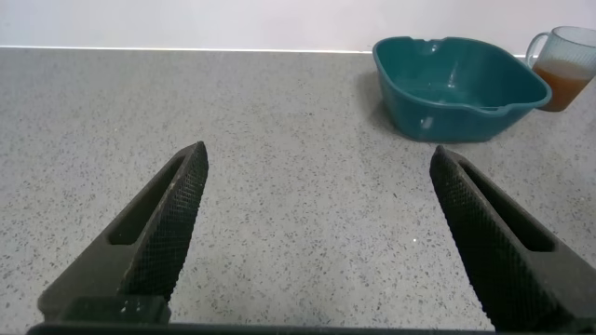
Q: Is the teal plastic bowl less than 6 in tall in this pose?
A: yes
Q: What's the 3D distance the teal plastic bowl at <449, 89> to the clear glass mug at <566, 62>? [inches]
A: 6 in
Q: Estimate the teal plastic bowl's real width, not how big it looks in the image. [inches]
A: 8 in
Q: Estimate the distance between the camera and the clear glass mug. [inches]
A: 17 in
